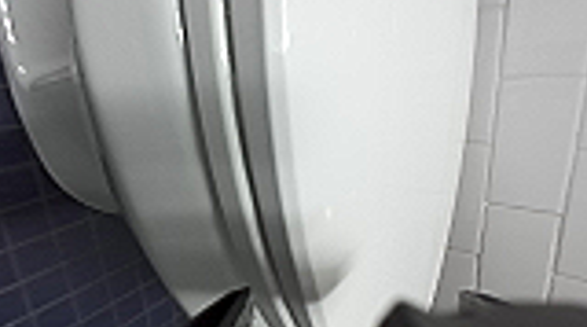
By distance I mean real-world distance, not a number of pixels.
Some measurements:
The spot at pixel (108, 233) and the spot at pixel (207, 97) are 50.1 centimeters apart.
In the real scene, the spot at pixel (284, 167) and the spot at pixel (541, 222) are separated by 40.9 centimeters, point to point.
The spot at pixel (284, 167) sits 12.4 centimeters from the camera.
From the viewpoint of this photo, the spot at pixel (34, 38) is 40.6 centimeters away.
In this image, the depth of the spot at pixel (71, 259) is roughly 48.2 centimeters.
